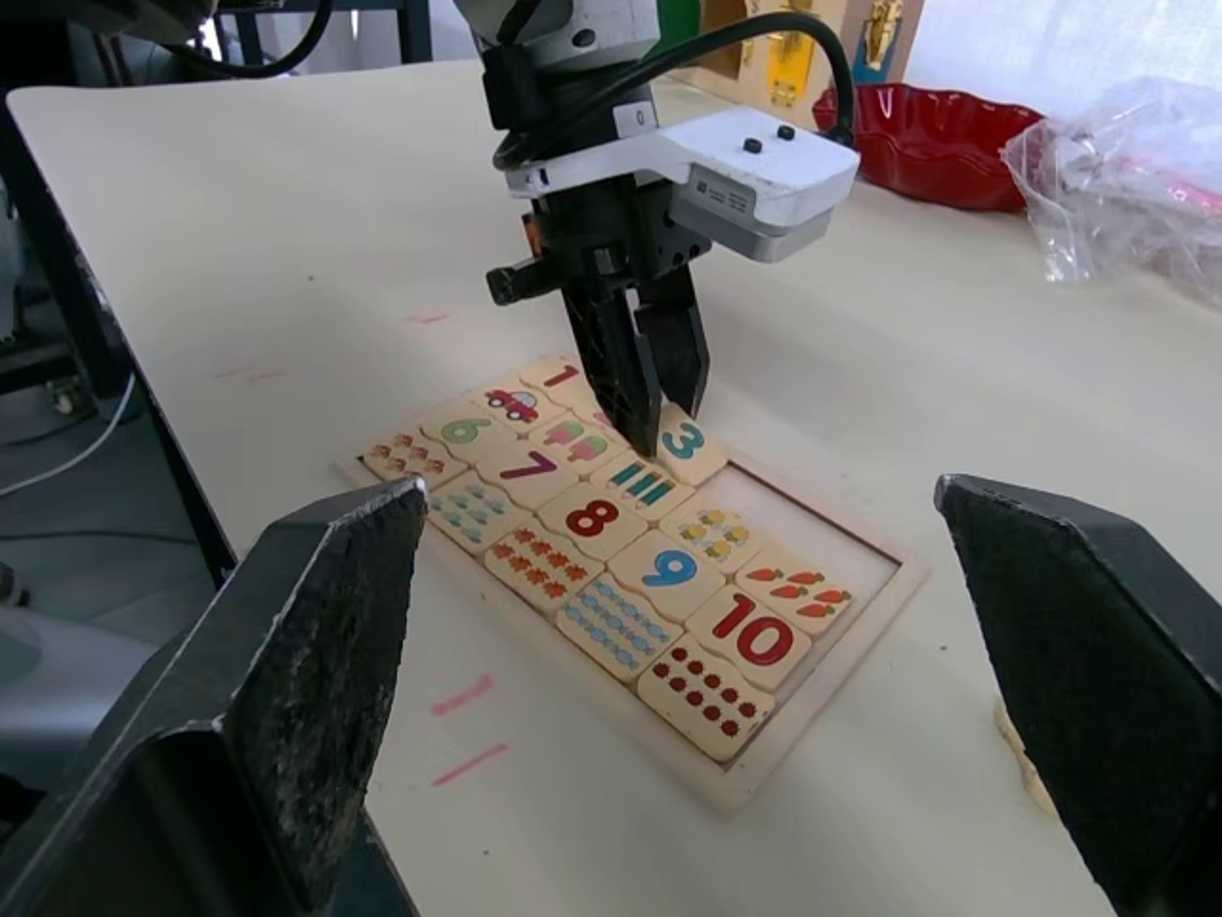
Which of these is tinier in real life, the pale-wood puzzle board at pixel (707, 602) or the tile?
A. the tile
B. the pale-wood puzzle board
A
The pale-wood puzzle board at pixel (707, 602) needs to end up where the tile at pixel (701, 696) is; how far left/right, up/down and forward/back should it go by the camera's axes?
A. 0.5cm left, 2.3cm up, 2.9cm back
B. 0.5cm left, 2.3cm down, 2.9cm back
B
